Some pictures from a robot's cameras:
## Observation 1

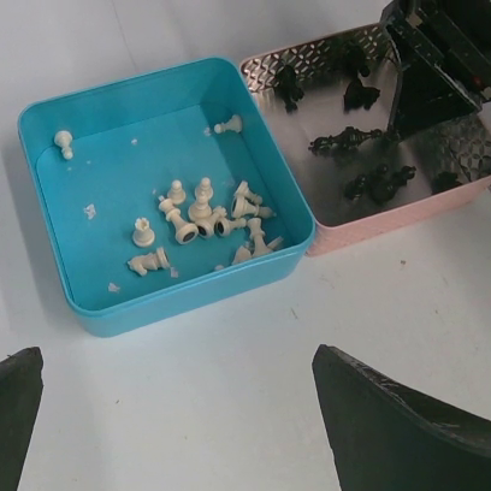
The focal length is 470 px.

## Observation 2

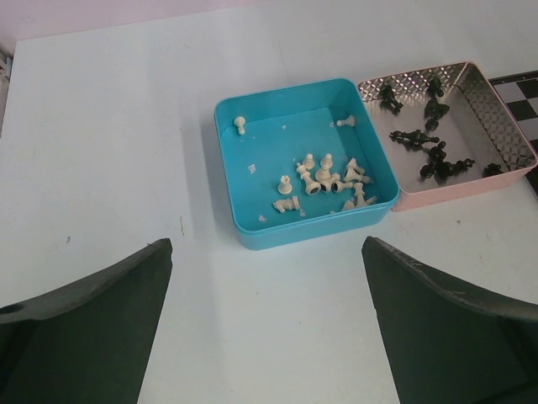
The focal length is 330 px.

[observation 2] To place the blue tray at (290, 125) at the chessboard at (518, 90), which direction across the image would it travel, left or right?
Right.
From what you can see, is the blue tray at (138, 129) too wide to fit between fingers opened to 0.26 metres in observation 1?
No.
